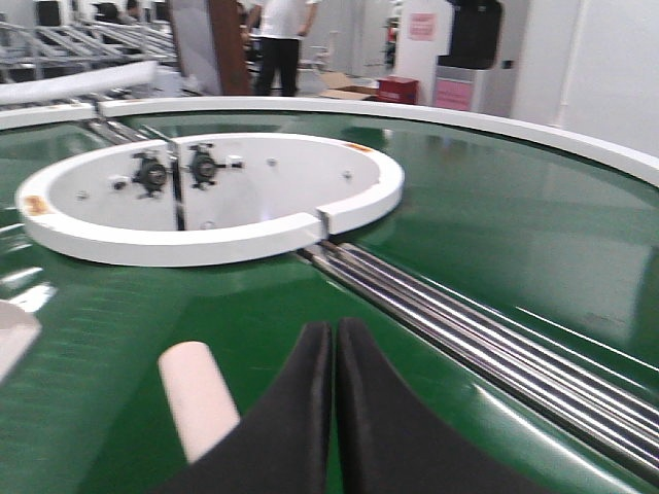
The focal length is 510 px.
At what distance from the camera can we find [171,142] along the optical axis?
108.8 centimetres

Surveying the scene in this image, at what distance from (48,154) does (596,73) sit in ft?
10.189

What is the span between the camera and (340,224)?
737mm

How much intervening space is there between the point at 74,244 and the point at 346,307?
0.358 m

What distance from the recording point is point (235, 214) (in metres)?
1.196

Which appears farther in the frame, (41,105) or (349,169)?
(41,105)

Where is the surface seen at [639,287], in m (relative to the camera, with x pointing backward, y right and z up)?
(-0.623, 0.376, -0.069)

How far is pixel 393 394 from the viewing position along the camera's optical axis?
0.085 meters

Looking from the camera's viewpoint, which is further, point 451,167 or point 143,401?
point 451,167

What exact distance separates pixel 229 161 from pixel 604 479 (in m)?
0.952

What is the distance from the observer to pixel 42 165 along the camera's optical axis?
3.443ft

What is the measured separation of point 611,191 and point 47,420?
954mm

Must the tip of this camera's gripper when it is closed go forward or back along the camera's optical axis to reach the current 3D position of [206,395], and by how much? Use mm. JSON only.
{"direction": "forward", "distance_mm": 242}

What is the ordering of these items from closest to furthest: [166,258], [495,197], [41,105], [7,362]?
[7,362] → [166,258] → [495,197] → [41,105]

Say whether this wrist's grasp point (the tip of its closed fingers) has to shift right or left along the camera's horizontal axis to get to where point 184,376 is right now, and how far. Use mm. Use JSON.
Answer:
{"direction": "left", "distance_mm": 108}

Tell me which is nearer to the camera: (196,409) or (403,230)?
(196,409)

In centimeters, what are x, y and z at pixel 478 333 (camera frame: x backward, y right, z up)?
(-52.9, 15.4, -10.7)

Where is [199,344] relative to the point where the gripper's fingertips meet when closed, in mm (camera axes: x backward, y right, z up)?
(-293, -106, -62)

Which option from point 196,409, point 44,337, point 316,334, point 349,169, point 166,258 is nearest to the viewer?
point 316,334

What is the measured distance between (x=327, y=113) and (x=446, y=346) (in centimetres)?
123.8

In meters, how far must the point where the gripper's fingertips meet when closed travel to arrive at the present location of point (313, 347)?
0.019

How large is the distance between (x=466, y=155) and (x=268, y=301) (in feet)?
2.507

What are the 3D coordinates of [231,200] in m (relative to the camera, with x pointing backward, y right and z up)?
(-1.184, -0.229, 0.072)

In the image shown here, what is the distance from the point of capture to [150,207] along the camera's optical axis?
107.9cm

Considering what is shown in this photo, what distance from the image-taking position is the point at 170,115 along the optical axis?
1.551m

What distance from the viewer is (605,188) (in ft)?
3.199

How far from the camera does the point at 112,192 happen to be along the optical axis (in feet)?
3.259
